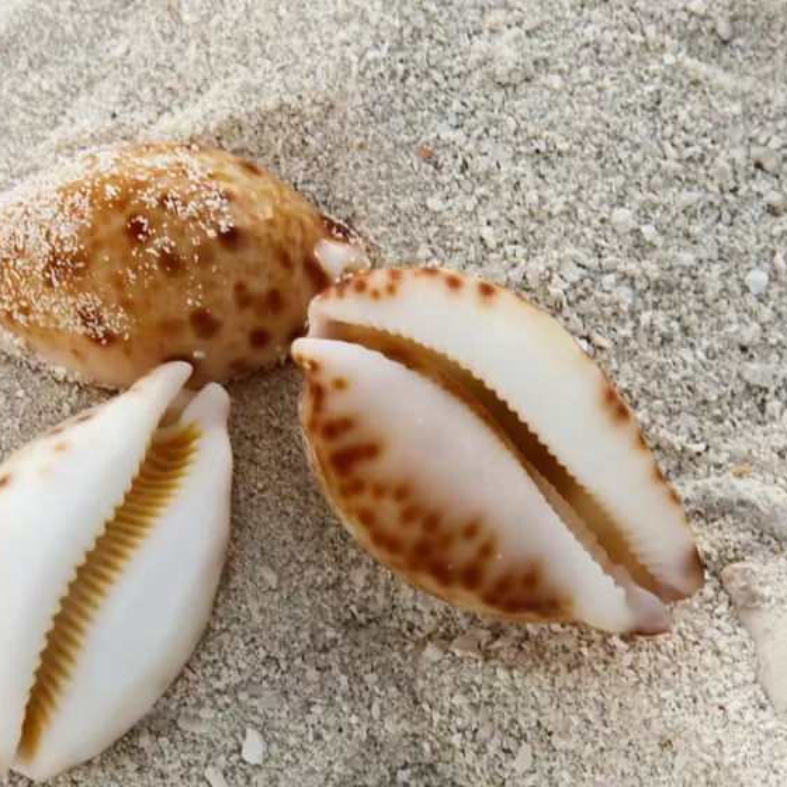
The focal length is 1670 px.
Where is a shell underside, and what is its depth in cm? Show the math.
Position in the image: (513, 433)
Edge pixels: (311, 312), (668, 613)
Size in the image = sqrt((668 - 311)^2 + (613 - 312)^2) = 467 px
True size: about 3.4 cm
Distance from the camera = focal length * true size / size in the image = 1670 * 3.4 / 467 = 12.2 cm
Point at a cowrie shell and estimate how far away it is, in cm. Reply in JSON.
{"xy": [144, 266], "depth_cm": 12.4}
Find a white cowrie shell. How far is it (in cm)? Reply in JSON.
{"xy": [83, 575], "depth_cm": 12.2}
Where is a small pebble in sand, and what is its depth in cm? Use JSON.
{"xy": [782, 642], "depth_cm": 12.4}
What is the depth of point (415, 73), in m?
0.137
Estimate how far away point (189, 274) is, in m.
0.125
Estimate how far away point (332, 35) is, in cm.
13.8
